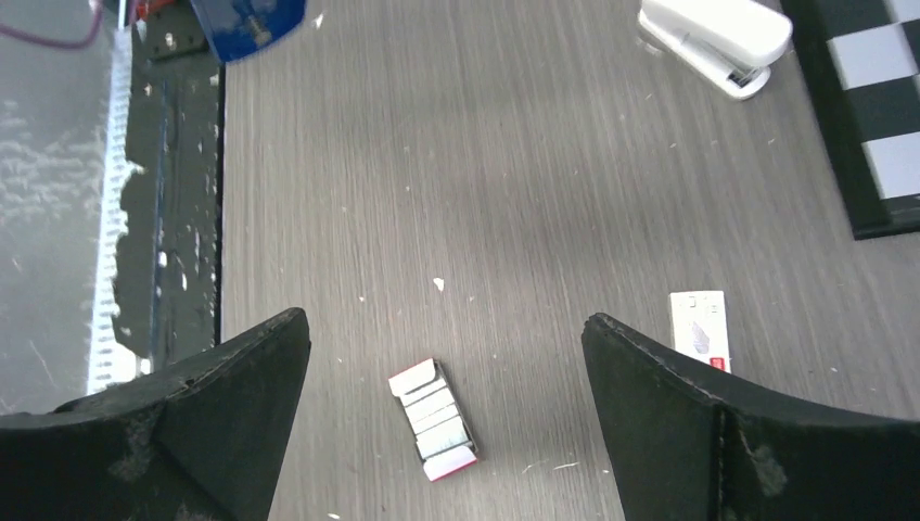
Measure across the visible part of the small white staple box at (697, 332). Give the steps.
Real size ~ 3.1 cm
Edge pixels: (673, 334), (726, 331)
Size in the image = sqrt((726 - 673)**2 + (334 - 331)**2) = 53 px
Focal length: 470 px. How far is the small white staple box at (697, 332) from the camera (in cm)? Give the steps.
Depth = focal length * real size / size in the image = 470 * 3.1 / 53 = 27.5 cm
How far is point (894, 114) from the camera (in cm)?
27.3
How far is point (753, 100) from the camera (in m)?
0.329
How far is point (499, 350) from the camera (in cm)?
33.5
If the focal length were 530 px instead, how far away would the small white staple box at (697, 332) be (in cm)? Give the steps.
Depth = focal length * real size / size in the image = 530 * 3.1 / 53 = 31.0 cm
